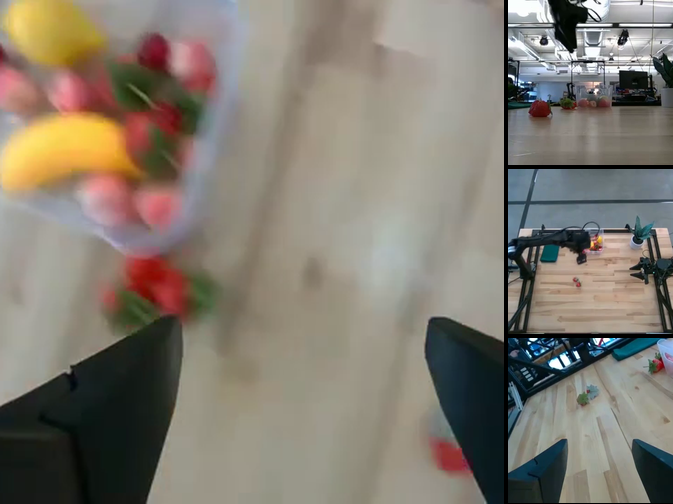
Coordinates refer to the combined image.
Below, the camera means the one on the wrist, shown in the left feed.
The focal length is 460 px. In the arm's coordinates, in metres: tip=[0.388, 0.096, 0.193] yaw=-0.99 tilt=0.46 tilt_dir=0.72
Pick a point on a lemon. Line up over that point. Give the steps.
Lemon: pixel (52, 28)
Where the gripper would land: (301, 318)
Error right in the image: about -0.144 m
Error up in the image: about 0.171 m
Image right, in the arm's axes = (cos(yaw), sin(yaw)) = (cos(-0.99), sin(-0.99)) = (0.549, -0.836)
Image up, in the arm's axes = (-sin(yaw), cos(yaw)) = (0.836, 0.549)
Move = error right * image right + error up * image up = -0.144 * (0.549, -0.836) + 0.171 * (0.836, 0.549) = (0.064, 0.214) m
New position = tip + move = (0.388, 0.096) + (0.064, 0.214) = (0.452, 0.310) m
Length of the move = sqrt(0.064^2 + 0.214^2) = 0.223 m
Lined up before moving (within 0.02 m)? 0.223 >= 0.02, so no
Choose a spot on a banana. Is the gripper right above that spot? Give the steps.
Banana: pixel (65, 148)
Where the gripper would land: (301, 318)
Error right in the image: about -0.139 m
Error up in the image: about 0.101 m
Image right, in the arm's axes = (cos(yaw), sin(yaw)) = (cos(-0.99), sin(-0.99)) = (0.549, -0.836)
Image up, in the arm's axes = (-sin(yaw), cos(yaw)) = (0.836, 0.549)
Move = error right * image right + error up * image up = -0.139 * (0.549, -0.836) + 0.101 * (0.836, 0.549) = (0.008, 0.172) m
New position = tip + move = (0.388, 0.096) + (0.008, 0.172) = (0.396, 0.268) m
Length of the move = sqrt(0.008^2 + 0.172^2) = 0.172 m
Lined up (within 0.02 m)? 0.172 >= 0.02, so no
